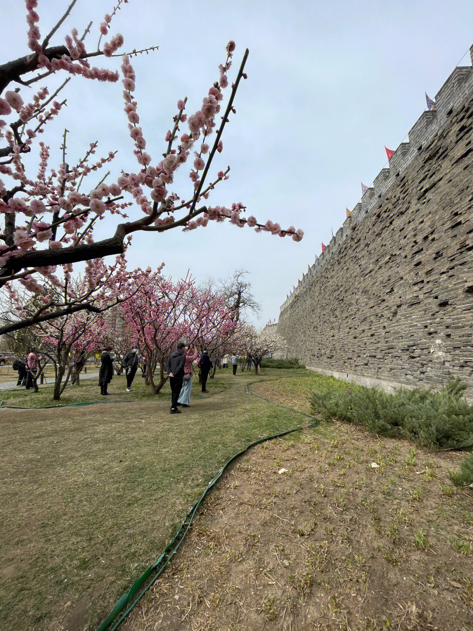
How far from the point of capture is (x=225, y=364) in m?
37.9

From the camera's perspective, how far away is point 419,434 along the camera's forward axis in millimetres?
3869

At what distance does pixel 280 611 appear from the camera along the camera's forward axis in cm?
161

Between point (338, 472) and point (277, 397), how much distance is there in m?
5.61

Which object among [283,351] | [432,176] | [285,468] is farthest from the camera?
[283,351]

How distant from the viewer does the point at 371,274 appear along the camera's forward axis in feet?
34.2

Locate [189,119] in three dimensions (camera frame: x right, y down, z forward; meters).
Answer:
(-0.40, -1.68, 2.22)

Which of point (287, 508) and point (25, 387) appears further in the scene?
point (25, 387)

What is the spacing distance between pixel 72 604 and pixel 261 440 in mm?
3024

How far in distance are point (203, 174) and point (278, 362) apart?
81.0 ft

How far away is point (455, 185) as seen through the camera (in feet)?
20.3

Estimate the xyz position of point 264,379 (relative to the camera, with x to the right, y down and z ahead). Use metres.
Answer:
(1.64, 3.75, 15.36)

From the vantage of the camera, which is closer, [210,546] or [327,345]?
[210,546]

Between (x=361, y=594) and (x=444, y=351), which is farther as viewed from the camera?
(x=444, y=351)

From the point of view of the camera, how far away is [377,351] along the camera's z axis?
30.8 ft

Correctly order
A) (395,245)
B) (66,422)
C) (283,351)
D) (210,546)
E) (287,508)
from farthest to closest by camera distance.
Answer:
1. (283,351)
2. (395,245)
3. (66,422)
4. (287,508)
5. (210,546)

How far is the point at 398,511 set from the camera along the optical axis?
95.9 inches

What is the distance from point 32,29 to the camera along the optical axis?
1.98 metres

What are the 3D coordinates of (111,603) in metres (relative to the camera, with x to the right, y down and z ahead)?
(-0.79, 1.81, 1.63)

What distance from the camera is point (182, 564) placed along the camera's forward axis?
1.94 meters

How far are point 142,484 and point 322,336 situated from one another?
51.1 ft

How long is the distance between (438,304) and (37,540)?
817 cm

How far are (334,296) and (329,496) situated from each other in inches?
534
